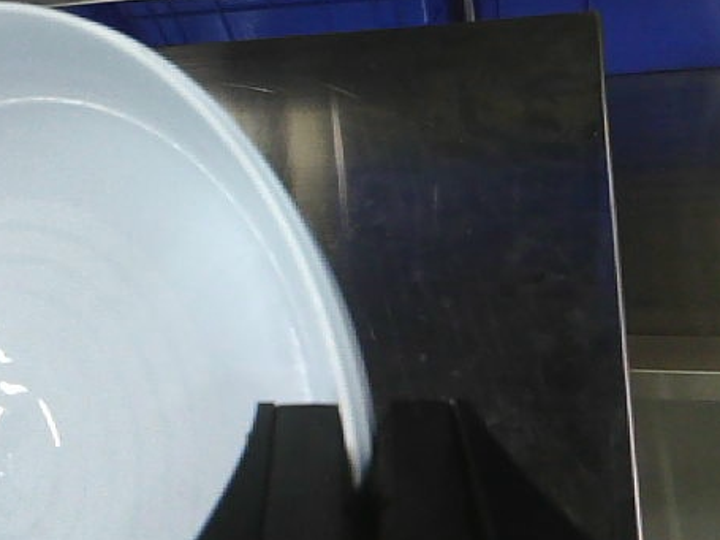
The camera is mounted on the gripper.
1. Tell me the distance from the camera to point column 662, row 512. [m]
about 1.04 metres
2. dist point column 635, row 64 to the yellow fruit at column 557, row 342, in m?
I can't find the yellow fruit in this picture.
